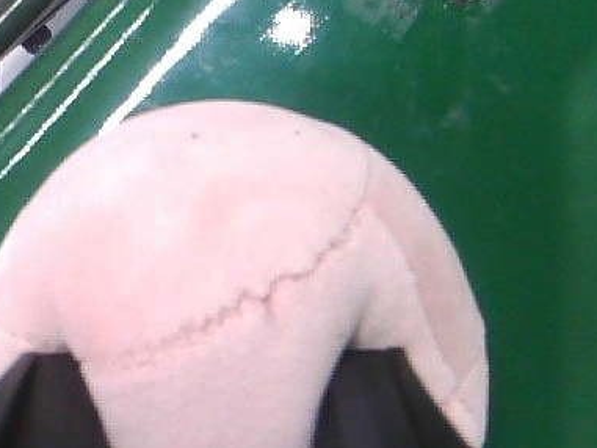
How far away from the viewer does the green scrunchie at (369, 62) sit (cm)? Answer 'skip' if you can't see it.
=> skip
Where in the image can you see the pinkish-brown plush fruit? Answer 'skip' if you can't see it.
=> (231, 276)
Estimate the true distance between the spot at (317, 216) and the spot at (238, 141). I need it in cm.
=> 1.8
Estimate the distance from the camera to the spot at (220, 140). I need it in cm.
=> 11.2
